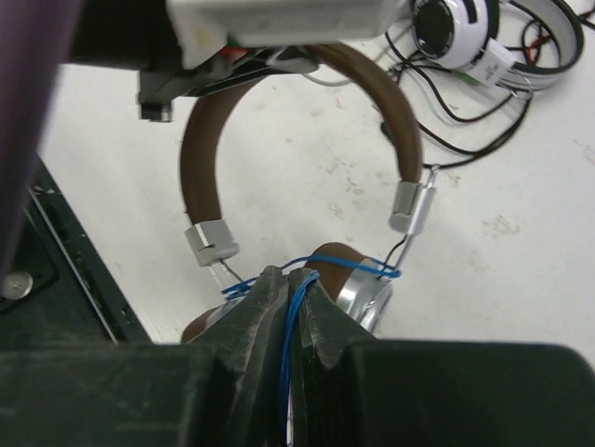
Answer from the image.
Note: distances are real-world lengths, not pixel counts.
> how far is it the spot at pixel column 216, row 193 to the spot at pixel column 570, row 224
Approximately 37.3 centimeters.
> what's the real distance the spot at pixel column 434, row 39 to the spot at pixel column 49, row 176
Approximately 46.3 centimeters.
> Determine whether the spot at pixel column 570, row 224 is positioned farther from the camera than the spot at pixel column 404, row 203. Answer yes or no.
Yes.
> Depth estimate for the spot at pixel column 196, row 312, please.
Approximately 39.7 centimeters.
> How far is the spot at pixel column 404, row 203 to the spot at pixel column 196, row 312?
Approximately 26.4 centimeters.
